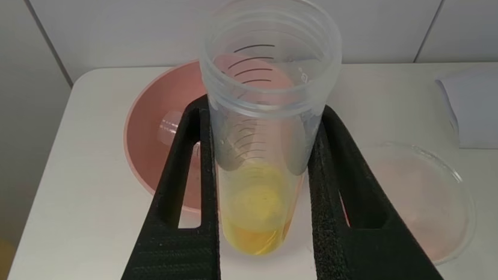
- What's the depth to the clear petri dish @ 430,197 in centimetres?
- 31.9 cm.
